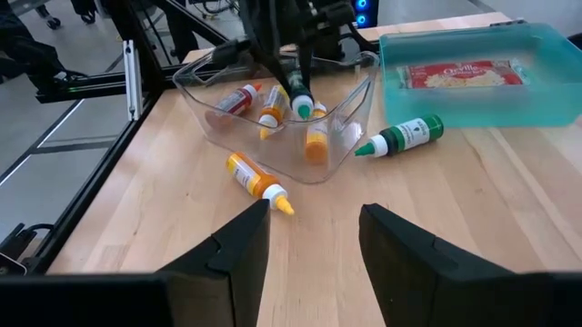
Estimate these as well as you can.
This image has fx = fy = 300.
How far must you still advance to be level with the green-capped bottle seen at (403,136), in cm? 26.5 centimetres
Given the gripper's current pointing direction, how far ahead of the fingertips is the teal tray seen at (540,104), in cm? 27.5 centimetres
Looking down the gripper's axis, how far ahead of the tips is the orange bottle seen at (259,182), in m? 0.218 metres
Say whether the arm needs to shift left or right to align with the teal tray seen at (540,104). right
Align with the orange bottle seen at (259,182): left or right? left
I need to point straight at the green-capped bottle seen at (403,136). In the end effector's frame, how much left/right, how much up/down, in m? right: 0.132 metres, then down: 0.045 metres
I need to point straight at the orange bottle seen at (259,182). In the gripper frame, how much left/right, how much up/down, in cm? left: 4.7 centimetres, then down: 8.7 centimetres
